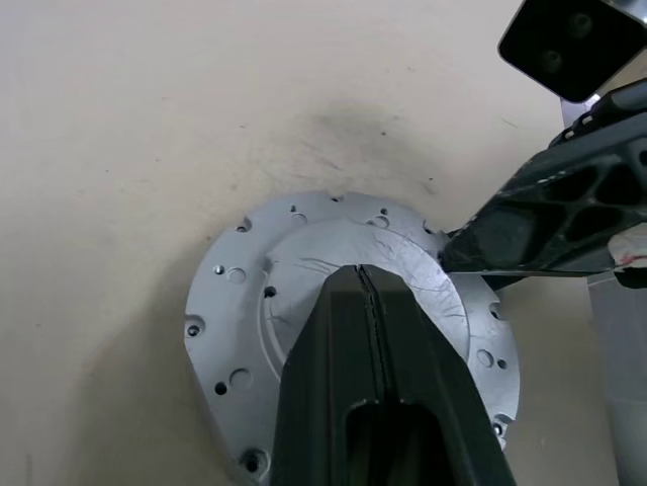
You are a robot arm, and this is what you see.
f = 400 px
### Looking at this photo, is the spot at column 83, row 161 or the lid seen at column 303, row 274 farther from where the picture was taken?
The spot at column 83, row 161

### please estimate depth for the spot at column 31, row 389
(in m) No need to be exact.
~0.11 meters

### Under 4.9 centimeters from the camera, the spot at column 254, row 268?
No

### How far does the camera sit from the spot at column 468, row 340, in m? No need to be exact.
~0.11 meters

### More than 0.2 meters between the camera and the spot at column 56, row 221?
No

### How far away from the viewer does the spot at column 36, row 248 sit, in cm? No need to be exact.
~12 centimeters

